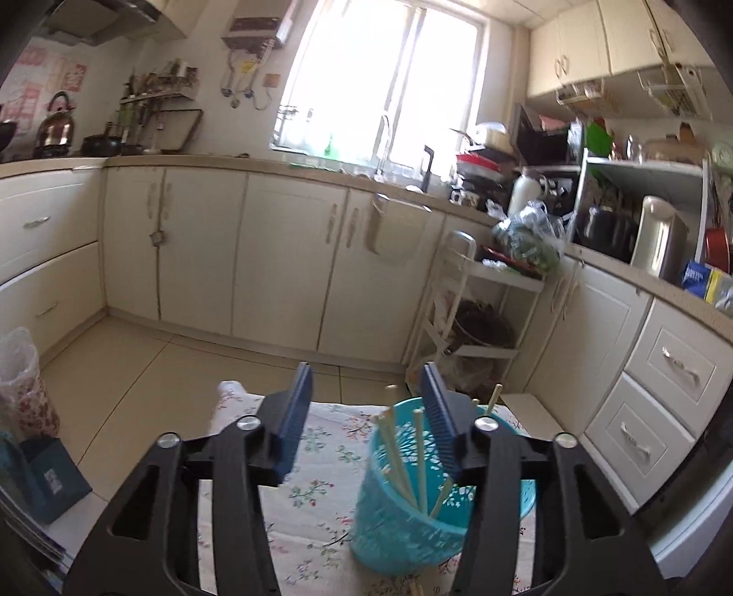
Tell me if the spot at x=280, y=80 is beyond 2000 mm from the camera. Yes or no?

No.

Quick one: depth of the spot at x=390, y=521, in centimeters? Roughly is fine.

Its depth is about 13 cm.

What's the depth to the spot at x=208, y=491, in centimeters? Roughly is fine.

Close to 21 cm.

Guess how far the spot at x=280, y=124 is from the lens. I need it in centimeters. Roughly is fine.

Maybe 129 cm.

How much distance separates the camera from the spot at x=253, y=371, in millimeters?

Depth: 1034 mm.

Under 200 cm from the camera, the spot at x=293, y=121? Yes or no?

Yes.

